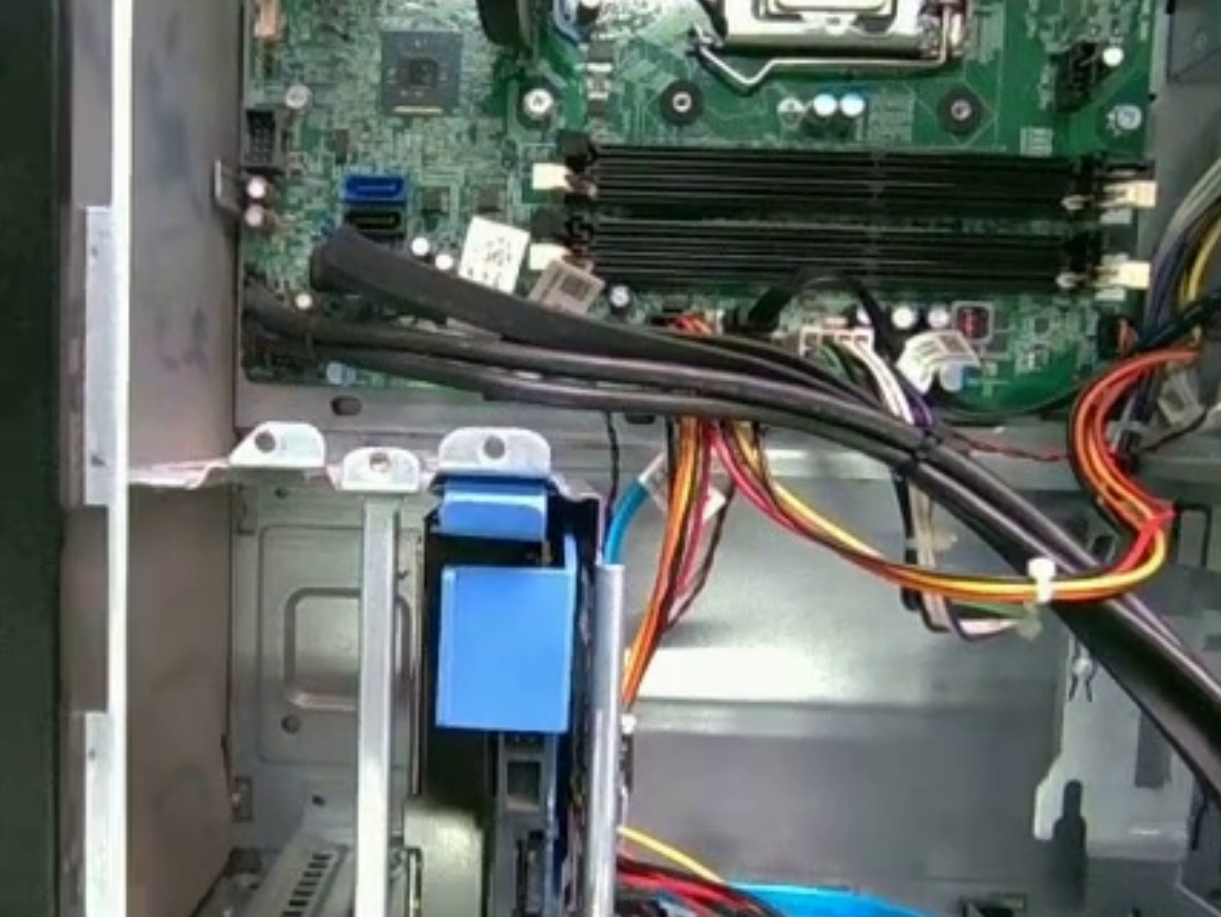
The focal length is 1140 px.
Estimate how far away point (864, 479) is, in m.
0.329
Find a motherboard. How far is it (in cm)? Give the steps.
Pixel: (795, 87)
Edges: (246, 80), (1145, 123)
Span in the image = √((1145 - 246)² + (123 - 80)²) = 900 px
Actual span ≈ 24.3 cm
Depth = focal length × actual span / span in the image = 1140 × 24.3 / 900 = 30.8 cm
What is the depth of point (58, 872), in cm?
17.0
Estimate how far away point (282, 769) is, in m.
0.341
